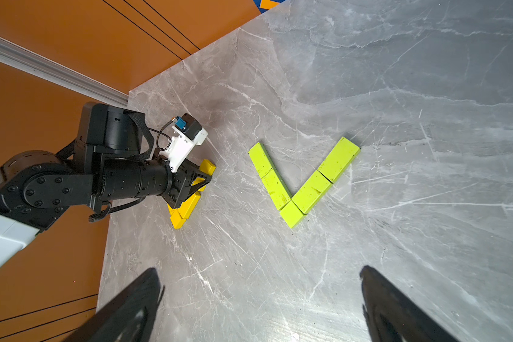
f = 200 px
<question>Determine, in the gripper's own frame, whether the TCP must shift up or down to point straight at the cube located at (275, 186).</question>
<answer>down</answer>
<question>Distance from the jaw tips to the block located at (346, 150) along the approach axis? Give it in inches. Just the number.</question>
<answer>8.4</answer>
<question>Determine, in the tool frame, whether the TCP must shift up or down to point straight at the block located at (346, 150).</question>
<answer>down</answer>
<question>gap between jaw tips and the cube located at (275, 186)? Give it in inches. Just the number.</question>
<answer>10.0</answer>
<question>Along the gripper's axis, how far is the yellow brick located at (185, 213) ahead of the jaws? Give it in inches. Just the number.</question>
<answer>11.8</answer>
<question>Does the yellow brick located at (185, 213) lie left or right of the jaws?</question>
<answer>left</answer>
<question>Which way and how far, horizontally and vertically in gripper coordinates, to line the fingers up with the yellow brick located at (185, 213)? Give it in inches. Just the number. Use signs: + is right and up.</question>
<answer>[-6.8, -8.3]</answer>
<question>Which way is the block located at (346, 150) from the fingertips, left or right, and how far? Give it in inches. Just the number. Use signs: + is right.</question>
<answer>4.9</answer>
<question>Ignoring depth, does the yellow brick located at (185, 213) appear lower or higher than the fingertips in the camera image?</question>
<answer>higher</answer>
